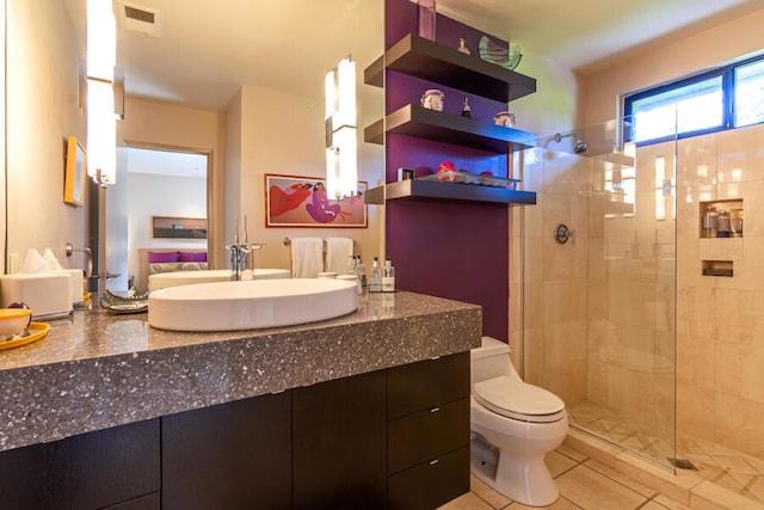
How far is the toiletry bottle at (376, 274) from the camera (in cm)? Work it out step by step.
Edge pixels: (375, 257), (375, 292)
Actual size ≈ 17.1 cm
Size in the image = 292 - 257 = 35 px
Focal length ≈ 380 px
Depth = focal length × actual size / size in the image = 380 × 17.1 / 35 = 185.7 cm
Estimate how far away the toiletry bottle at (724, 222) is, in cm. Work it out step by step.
Edge pixels: (723, 211), (723, 238)
Actual size ≈ 15.8 cm
Size in the image = 238 - 211 = 27 px
Depth = focal length × actual size / size in the image = 380 × 15.8 / 27 = 222.4 cm
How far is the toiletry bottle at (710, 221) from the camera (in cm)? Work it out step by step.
Edge pixels: (709, 205), (709, 238)
Actual size ≈ 19.6 cm
Size in the image = 238 - 205 = 33 px
Depth = focal length × actual size / size in the image = 380 × 19.6 / 33 = 225.7 cm
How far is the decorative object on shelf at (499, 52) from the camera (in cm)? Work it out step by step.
Edge pixels: (477, 45), (521, 60)
Actual size ≈ 26.9 cm
Size in the image = √((521 - 477)² + (60 - 45)²) = 46 px
Depth = focal length × actual size / size in the image = 380 × 26.9 / 46 = 222.2 cm
